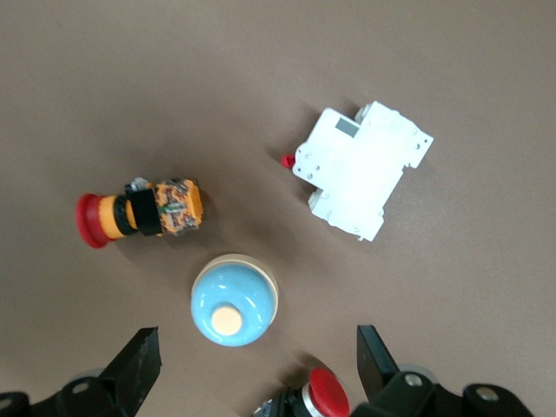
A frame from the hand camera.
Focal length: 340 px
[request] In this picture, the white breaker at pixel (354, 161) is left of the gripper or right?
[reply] I'd say right.
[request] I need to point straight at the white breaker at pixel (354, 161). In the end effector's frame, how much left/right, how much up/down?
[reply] Move the gripper 0.06 metres to the right and 0.08 metres up.
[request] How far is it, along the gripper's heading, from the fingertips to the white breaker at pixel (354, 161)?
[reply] Approx. 0.05 metres.
